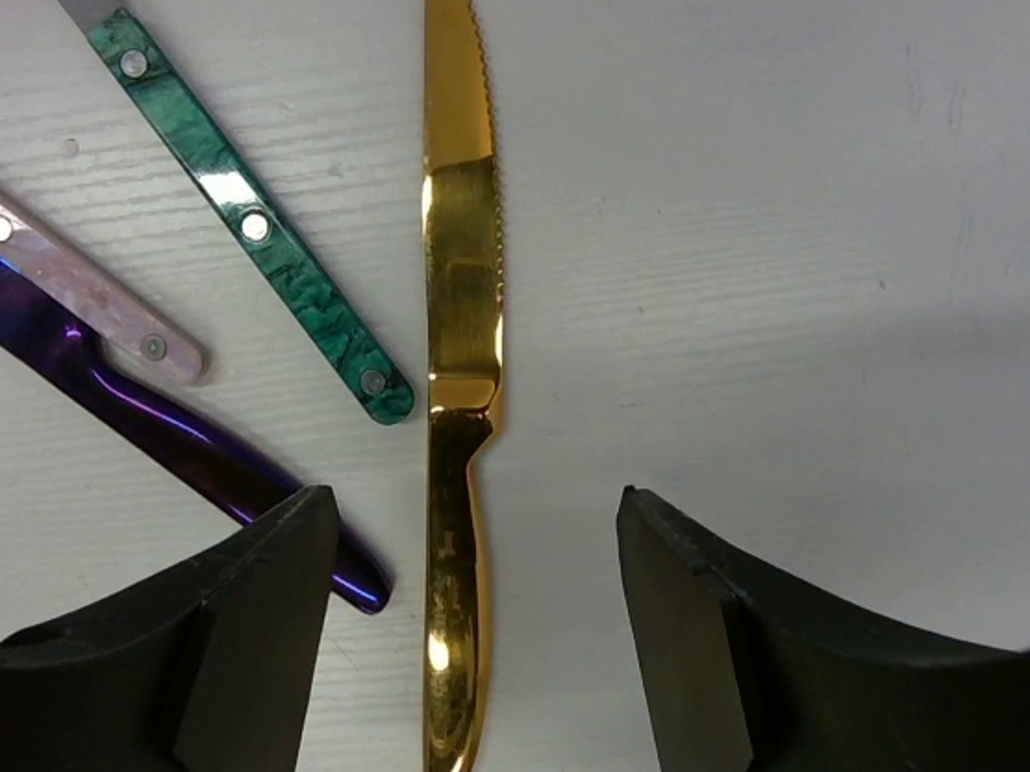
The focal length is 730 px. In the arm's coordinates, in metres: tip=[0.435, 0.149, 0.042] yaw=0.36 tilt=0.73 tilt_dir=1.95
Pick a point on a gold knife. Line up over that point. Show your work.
Gold knife: at (458, 424)
Where the gripper would land: (478, 468)
Offset right in the image ≈ -0.005 m
Offset up in the image ≈ 0.012 m
Image right, in the arm's axes = (cos(yaw), sin(yaw)) = (cos(0.36), sin(0.36)) = (0.936, 0.352)
Image up, in the arm's axes = (-sin(yaw), cos(yaw)) = (-0.352, 0.936)
Move = offset right × image right + offset up × image up = -0.005 × (0.936, 0.352) + 0.012 × (-0.352, 0.936) = (-0.009, 0.009) m
Target = tip + move = (0.435, 0.149) + (-0.009, 0.009) = (0.426, 0.158) m
Distance to move = √((-0.009)² + 0.009²) = 0.013 m
Lined up before moving (within 0.02 m)? 0.013 < 0.02, so yes
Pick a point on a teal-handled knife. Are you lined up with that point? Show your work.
Teal-handled knife: at (247, 221)
Where the gripper would land: (478, 468)
Offset right in the image ≈ -0.054 m
Offset up in the image ≈ 0.061 m
Image right, in the arm's axes = (cos(yaw), sin(yaw)) = (cos(0.36), sin(0.36)) = (0.936, 0.352)
Image up, in the arm's axes = (-sin(yaw), cos(yaw)) = (-0.352, 0.936)
Move = offset right × image right + offset up × image up = -0.054 × (0.936, 0.352) + 0.061 × (-0.352, 0.936) = (-0.072, 0.038) m
Target = tip + move = (0.435, 0.149) + (-0.072, 0.038) = (0.363, 0.187) m
Distance to move = √((-0.072)² + 0.038²) = 0.081 m
Lined up (within 0.02 m)? 0.081 ≥ 0.02, so no
